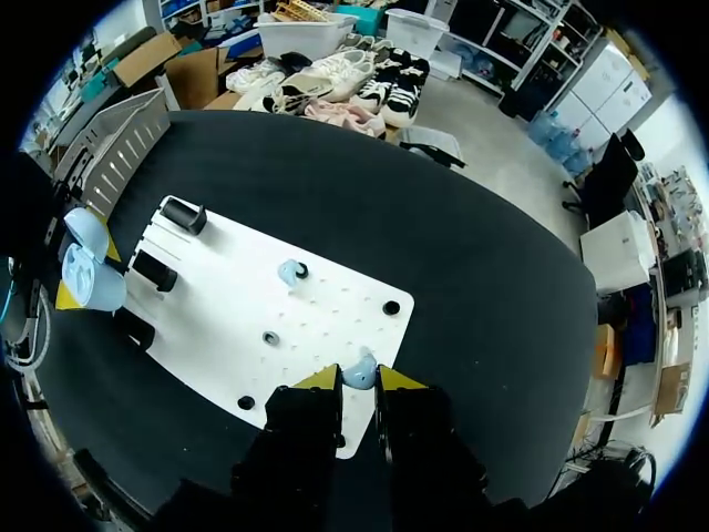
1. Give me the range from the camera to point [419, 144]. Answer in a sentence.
As far as I can tell, point [419, 144] is 1050mm from the camera.
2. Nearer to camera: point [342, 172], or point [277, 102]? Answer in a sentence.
Of point [342, 172] and point [277, 102], the camera is closer to point [342, 172].
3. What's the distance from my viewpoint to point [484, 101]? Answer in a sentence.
The z-distance from the camera to point [484, 101] is 1687mm.
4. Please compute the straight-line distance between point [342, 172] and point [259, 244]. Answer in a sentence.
Between point [342, 172] and point [259, 244], the distance is 118mm.
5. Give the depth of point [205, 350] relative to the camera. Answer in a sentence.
The distance from the camera to point [205, 350] is 164mm.
